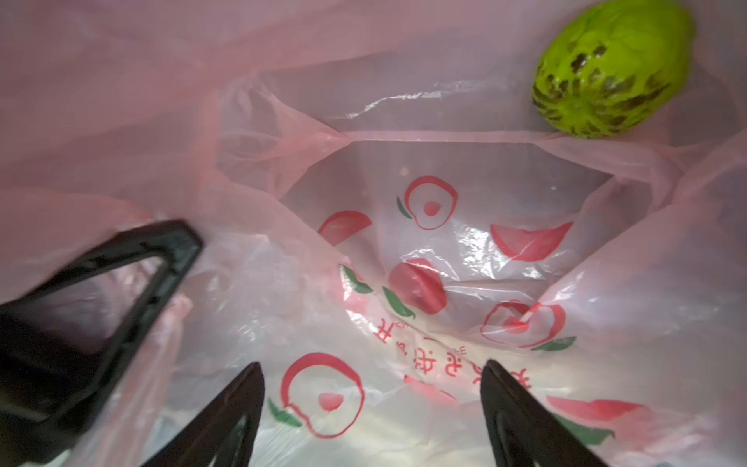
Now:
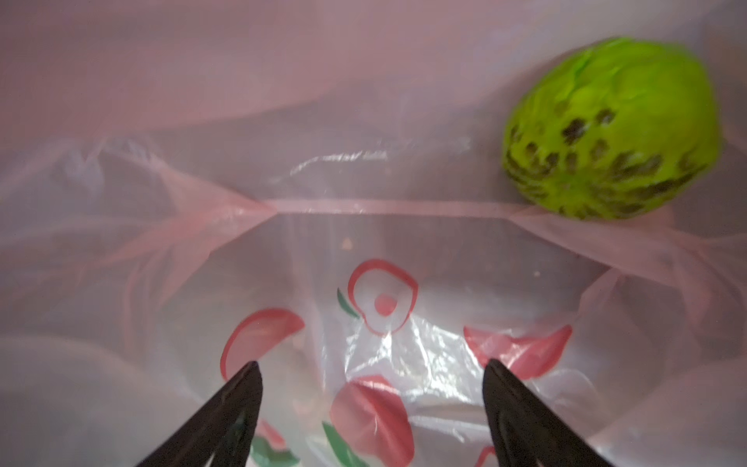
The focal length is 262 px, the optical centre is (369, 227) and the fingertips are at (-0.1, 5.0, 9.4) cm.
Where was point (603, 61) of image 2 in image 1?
[609, 10]
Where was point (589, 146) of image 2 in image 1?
[588, 73]
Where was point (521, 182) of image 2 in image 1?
[542, 107]
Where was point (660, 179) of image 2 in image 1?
[634, 94]
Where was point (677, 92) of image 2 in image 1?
[652, 32]
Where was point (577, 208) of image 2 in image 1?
[583, 126]
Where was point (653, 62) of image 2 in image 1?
[642, 10]
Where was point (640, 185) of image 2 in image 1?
[620, 100]
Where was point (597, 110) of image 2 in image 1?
[595, 47]
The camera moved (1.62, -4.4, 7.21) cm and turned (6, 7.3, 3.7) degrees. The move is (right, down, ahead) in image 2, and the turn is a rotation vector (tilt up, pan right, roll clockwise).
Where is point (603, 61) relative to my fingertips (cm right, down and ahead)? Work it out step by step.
Match in image 1: (609, 10)
Lens distortion: small
With the camera's turn undone = (609, 10) rotated by (-6, -7.3, -3.7) degrees = (529, 58)
Shift in x = 529 - 603 = -74 px
Pixels from centre = 529 - 369 = 160 px
Depth = (focal length · move right - pixels from centre · move ahead) / shift = (262 · 1.62 - 160 · 7.21) / (-74) = (424.44 - 1153.6) / (-74) = -729.16 / (-74) = 9.9 cm
Right of the camera ≈ 8.9 cm
Down from the camera ≈ -5.9 cm
Offset = (right, down, depth) - fingertips = (8.9, -5.9, 9.9) - (-0.1, 5.0, 9.4) = (9.0, -10.9, 0.5) cm
Between the fingers? no
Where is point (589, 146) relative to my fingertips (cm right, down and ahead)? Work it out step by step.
Match in image 1: (588, 73)
Lens distortion: small
With the camera's turn undone = (588, 73) rotated by (-6, -7.3, -3.7) degrees = (519, 108)
Shift in x = 519 - 589 = -70 px
Pixels from centre = 519 - 369 = 150 px
Depth = (focal length · move right - pixels from centre · move ahead) / shift = (262 · 1.62 - 150 · 7.21) / (-70) = (424.44 - 1081.5) / (-70) = -657.06 / (-70) = 9.4 cm
Right of the camera ≈ 7.9 cm
Down from the camera ≈ -2.7 cm
Offset = (right, down, depth) - fingertips = (7.9, -2.7, 9.4) - (-0.1, 5.0, 9.4) = (8.0, -7.7, 0.0) cm
Between the fingers? no
